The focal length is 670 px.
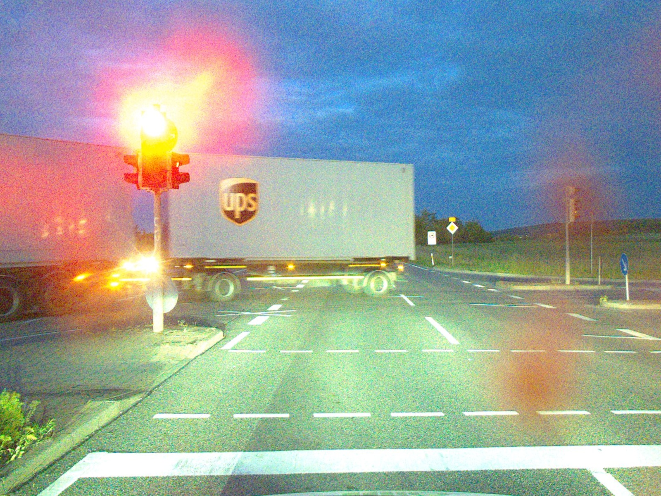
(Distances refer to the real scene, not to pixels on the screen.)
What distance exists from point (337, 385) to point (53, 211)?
10832mm

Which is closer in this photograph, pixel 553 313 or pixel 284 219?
pixel 553 313

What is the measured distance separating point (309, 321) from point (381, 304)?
173 inches

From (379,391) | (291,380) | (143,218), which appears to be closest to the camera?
(379,391)

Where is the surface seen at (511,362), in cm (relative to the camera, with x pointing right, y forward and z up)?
(241, 877, -145)

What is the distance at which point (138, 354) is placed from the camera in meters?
9.17

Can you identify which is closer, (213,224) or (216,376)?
(216,376)

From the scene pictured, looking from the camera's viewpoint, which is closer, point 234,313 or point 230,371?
point 230,371

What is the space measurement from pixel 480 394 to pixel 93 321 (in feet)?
33.0

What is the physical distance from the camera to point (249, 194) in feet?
62.7

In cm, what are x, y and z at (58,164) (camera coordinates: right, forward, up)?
(-641, 1605, 189)

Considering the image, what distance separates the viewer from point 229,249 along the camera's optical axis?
1891 centimetres

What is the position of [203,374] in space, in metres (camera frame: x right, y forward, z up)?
(-1.52, 8.06, -1.44)

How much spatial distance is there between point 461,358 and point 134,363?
14.3ft

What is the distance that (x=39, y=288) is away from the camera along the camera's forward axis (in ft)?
51.2

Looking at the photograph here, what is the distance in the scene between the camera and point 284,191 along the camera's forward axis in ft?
63.7

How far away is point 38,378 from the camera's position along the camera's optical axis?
7.91 metres

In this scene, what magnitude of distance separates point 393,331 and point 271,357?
11.1 ft

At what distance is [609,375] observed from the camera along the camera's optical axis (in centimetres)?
790

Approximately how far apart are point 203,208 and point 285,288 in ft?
22.2

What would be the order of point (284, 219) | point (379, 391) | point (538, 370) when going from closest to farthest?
point (379, 391), point (538, 370), point (284, 219)

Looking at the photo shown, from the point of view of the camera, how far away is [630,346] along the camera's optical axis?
10373 mm

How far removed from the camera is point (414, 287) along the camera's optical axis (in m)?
25.0
